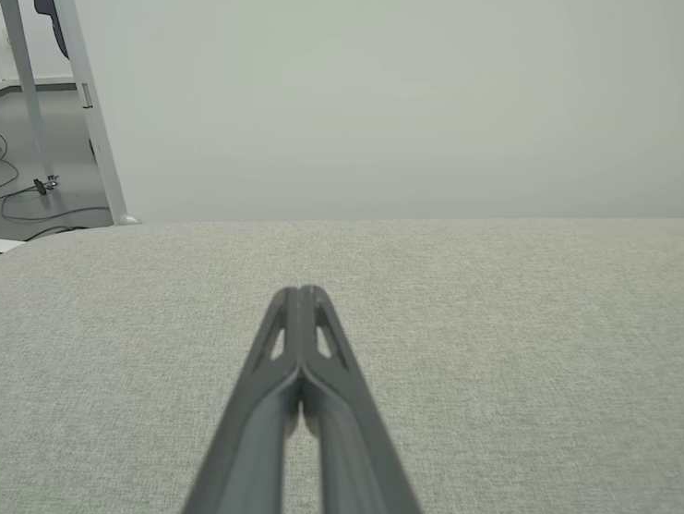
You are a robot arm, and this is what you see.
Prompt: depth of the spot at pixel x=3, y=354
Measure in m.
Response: about 0.29 m

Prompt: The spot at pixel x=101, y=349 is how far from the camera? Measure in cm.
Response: about 29 cm

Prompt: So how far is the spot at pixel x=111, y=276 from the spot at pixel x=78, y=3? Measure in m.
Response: about 0.43 m

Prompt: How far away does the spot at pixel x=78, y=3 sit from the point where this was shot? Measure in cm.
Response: about 56 cm

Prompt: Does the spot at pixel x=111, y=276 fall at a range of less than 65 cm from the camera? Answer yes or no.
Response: yes

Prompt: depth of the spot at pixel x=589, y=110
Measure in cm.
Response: about 65 cm

